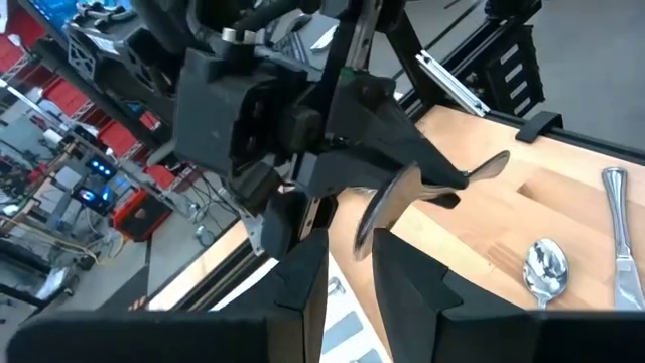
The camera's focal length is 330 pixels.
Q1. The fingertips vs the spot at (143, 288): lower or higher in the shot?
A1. higher

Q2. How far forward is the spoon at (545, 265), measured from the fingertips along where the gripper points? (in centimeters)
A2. 17.4 centimeters

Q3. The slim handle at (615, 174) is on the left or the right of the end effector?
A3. right

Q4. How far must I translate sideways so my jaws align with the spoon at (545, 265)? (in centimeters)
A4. right: 20.5 centimeters

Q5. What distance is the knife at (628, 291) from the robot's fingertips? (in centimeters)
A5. 32.0 centimeters

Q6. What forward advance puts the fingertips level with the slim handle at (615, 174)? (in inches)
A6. 9.3 inches

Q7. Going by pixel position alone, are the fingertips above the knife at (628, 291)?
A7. yes

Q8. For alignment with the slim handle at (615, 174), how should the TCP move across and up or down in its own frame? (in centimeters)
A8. right: 30.4 centimeters / down: 5.4 centimeters

